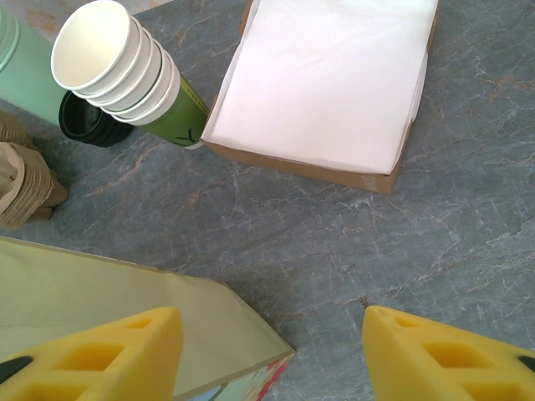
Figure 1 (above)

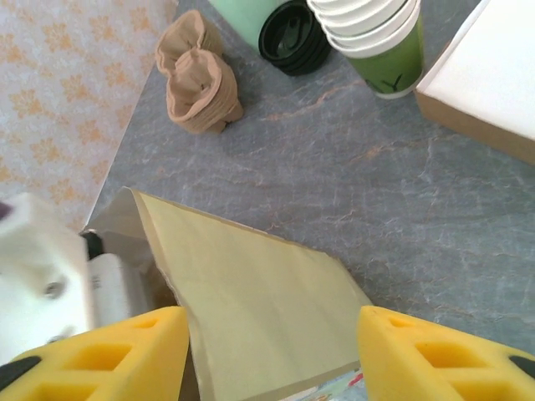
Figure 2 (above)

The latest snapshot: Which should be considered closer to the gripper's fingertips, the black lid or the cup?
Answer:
The cup
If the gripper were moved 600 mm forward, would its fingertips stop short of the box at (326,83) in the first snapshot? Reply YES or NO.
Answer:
NO
